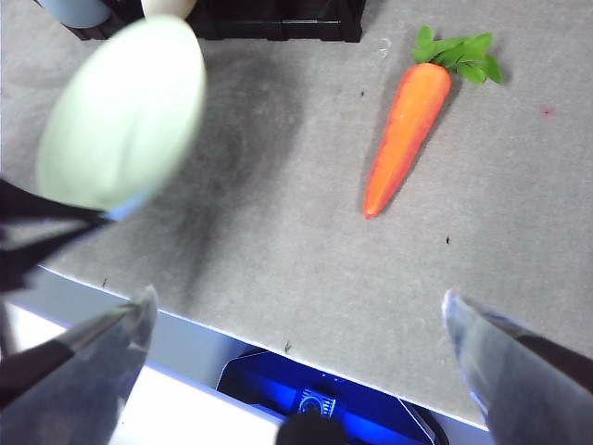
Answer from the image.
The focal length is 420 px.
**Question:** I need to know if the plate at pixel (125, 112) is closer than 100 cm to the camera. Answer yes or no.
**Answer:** yes

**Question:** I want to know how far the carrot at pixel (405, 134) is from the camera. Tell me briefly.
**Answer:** Somewhere near 35.0 cm.

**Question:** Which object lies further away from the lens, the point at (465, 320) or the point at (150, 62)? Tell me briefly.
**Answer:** The point at (150, 62) is further.

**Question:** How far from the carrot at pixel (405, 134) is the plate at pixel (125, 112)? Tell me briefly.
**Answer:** 26.2 cm

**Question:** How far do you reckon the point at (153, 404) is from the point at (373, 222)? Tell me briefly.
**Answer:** It's about 26.6 cm.

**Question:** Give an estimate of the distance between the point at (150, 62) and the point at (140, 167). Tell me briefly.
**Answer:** About 10.7 cm apart.

